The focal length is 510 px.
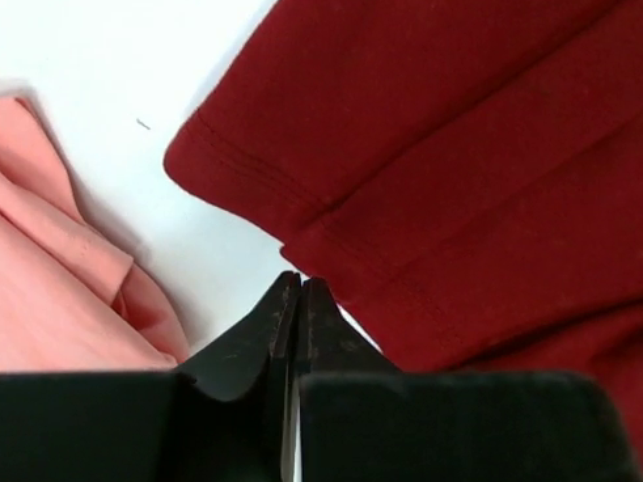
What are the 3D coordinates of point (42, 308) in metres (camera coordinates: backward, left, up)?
(-0.215, 0.117, -0.028)

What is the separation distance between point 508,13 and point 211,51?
3.70 inches

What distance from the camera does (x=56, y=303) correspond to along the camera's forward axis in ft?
0.69

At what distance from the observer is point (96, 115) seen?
198mm

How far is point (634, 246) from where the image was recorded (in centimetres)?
15.2

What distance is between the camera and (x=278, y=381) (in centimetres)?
7.5

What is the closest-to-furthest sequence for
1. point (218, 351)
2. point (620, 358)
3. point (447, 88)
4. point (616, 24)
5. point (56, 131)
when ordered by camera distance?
1. point (218, 351)
2. point (616, 24)
3. point (447, 88)
4. point (620, 358)
5. point (56, 131)

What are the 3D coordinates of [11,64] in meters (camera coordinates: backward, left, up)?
(-0.199, 0.123, 0.070)

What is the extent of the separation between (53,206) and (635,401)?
233mm

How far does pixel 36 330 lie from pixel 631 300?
9.16 inches

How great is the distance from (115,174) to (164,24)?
0.07m

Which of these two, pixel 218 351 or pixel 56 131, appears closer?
pixel 218 351

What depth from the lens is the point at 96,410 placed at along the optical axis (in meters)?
0.03

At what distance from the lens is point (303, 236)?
182 mm

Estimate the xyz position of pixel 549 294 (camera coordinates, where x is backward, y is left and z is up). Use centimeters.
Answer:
(-16.9, -7.5, -1.7)

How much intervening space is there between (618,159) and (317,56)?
0.294 feet

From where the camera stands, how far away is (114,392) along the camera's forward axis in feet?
0.11

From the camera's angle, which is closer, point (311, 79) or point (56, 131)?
point (311, 79)

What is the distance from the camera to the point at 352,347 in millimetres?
88

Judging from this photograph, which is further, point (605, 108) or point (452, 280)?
point (452, 280)

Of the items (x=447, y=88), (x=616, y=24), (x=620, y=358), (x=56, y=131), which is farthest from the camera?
(x=56, y=131)

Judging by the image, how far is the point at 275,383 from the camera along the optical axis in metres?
0.07

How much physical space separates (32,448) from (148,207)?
19.2cm
